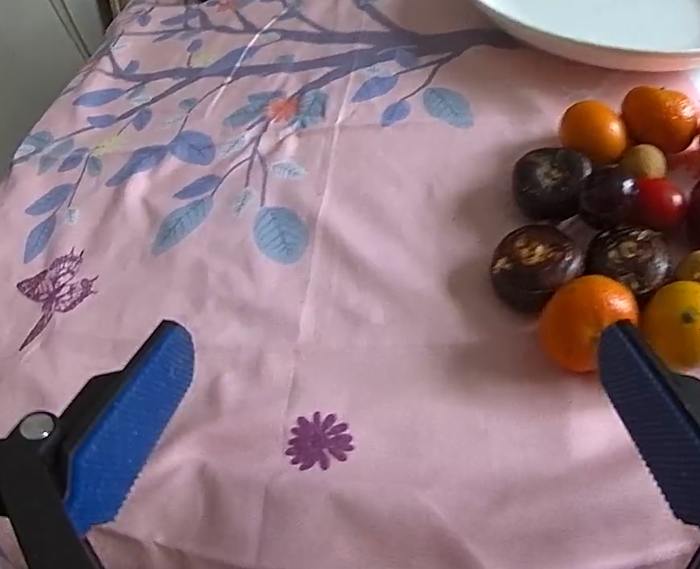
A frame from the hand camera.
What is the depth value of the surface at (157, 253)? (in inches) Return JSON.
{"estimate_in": 10.6}
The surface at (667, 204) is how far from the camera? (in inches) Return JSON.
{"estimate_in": 7.4}
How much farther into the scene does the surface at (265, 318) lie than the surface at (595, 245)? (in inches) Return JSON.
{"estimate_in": 1.5}
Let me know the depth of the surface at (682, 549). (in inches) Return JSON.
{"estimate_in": 4.8}
